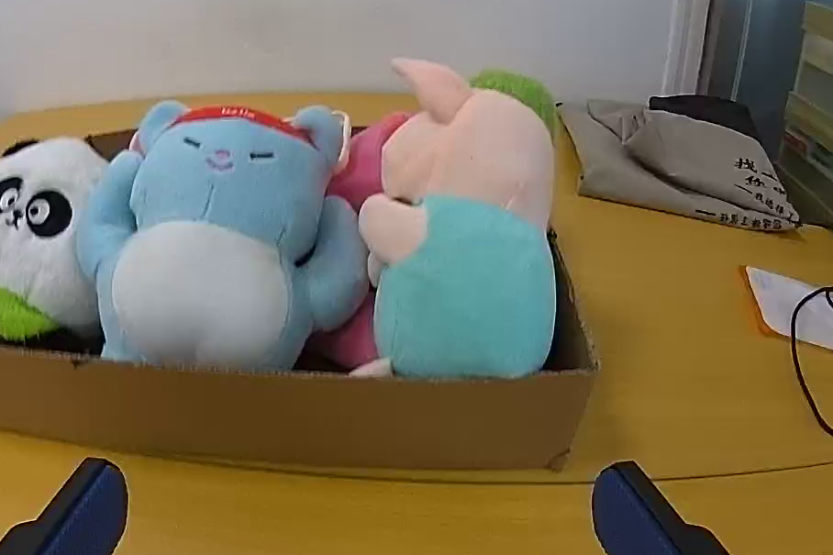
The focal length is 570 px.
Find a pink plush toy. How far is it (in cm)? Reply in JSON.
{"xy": [460, 264], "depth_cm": 25.2}
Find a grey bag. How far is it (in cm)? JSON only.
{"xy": [644, 156], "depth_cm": 59.5}
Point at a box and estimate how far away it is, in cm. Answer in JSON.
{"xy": [287, 417], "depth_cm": 27.6}
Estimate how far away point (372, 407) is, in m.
0.27
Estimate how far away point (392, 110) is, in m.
0.84
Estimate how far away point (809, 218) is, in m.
0.63
